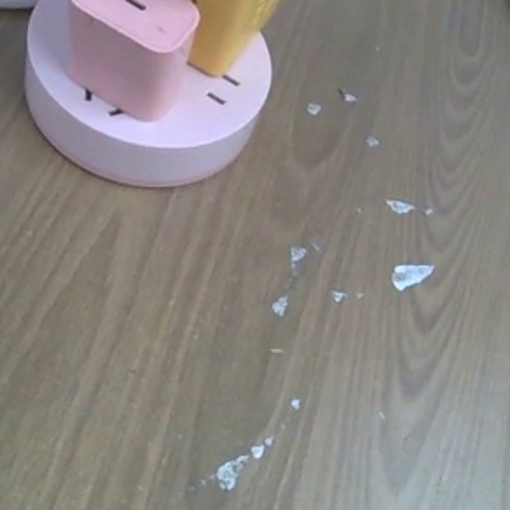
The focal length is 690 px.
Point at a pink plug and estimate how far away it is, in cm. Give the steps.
Location: (131, 27)
Edge pixels: (71, 8), (186, 71)
Span in the image = sqrt((186 - 71)**2 + (71 - 8)**2) = 131 px
Real span ~ 4.4 cm
Distance from the camera = focal length * real span / span in the image = 690 * 4.4 / 131 = 23.2 cm
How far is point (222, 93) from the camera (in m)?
0.28
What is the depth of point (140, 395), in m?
0.24
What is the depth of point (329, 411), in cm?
25.4
